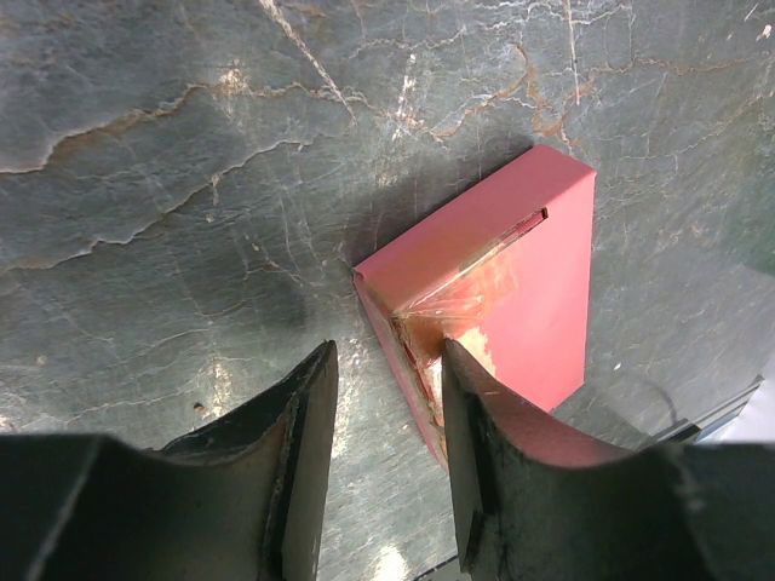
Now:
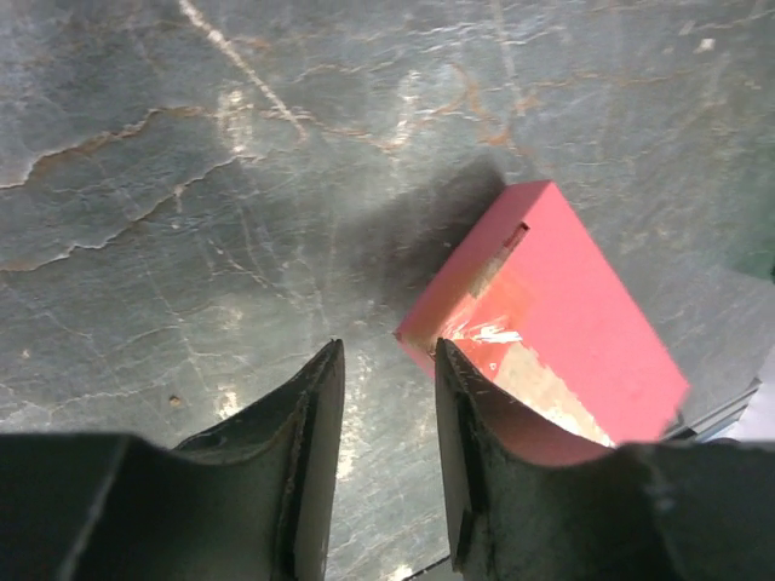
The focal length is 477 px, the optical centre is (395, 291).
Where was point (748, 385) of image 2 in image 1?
[752, 382]
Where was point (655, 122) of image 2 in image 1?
[705, 115]
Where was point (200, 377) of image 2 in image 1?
[227, 383]
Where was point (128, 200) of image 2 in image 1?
[160, 189]
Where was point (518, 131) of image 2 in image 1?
[573, 121]
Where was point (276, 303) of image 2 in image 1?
[312, 303]
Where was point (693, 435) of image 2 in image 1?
[697, 431]
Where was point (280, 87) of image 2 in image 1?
[332, 64]
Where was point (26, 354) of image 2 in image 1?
[40, 360]
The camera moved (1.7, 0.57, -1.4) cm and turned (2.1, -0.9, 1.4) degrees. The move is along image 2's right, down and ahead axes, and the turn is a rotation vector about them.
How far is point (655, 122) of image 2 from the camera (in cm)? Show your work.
In image 1: (705, 115)
Lens distortion: small
Without the rotation = (705, 115) rotated by (-2.1, 0.9, -1.4) degrees = (707, 125)
Parallax in x = 707 - 655 = 52 px
Pixels from centre = 707 - 395 = 312 px
Depth = (focal length × move right - pixels from centre × move ahead) / parallax = (477 × 1.7 - 312 × (-1.4)) / 52 = (810.9 - (-436.8)) / 52 = 1247.7 / 52 = 24.0 cm
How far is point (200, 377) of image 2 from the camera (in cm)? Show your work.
In image 1: (227, 383)
Lens distortion: small
Without the rotation = (227, 383) rotated by (-2.1, 0.9, -1.4) degrees = (237, 405)
Parallax in x = 237 - 200 = 37 px
Pixels from centre = 237 - 395 = -158 px
Depth = (focal length × move right - pixels from centre × move ahead) / parallax = (477 × 1.7 - (-158) × (-1.4)) / 37 = (810.9 - 221.2) / 37 = 589.7 / 37 = 15.9 cm
